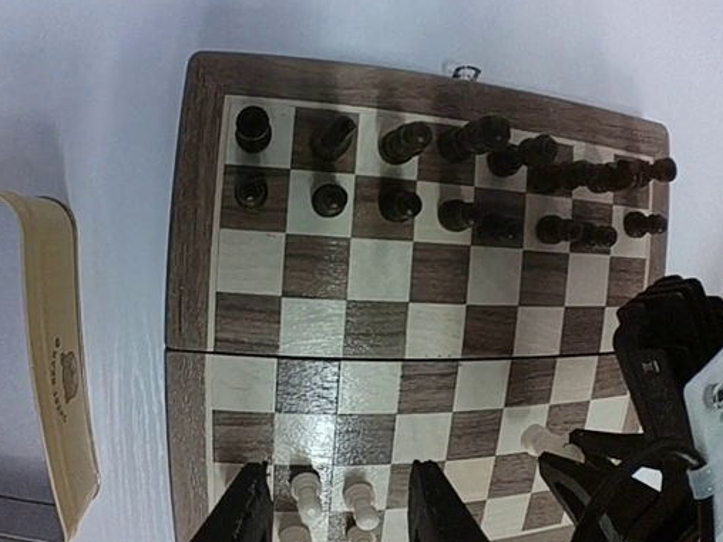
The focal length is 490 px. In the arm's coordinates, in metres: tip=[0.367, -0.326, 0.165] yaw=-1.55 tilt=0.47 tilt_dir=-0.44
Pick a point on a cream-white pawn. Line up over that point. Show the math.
Cream-white pawn: at (359, 495)
Going straight down, the gripper lands at: (282, 340)
Error right in the picture ≈ 0.037 m
Error up in the picture ≈ -0.087 m
Picture right, in the arm's axes = (cos(yaw), sin(yaw)) = (cos(-1.55), sin(-1.55)) = (0.021, -1.000)
Picture up, in the arm's axes = (-sin(yaw), cos(yaw)) = (1.000, 0.021)
Move = error right × picture right + error up × picture up = 0.037 × (0.021, -1.000) + (-0.087) × (1.000, 0.021) = (-0.086, -0.039) m
Goal = tip + move = (0.367, -0.326) + (-0.086, -0.039) = (0.281, -0.365) m
Length of the move = √((-0.086)² + (-0.039)²) = 0.094 m
Lined up already (within 0.02 m)? 0.094 ≥ 0.02, so no
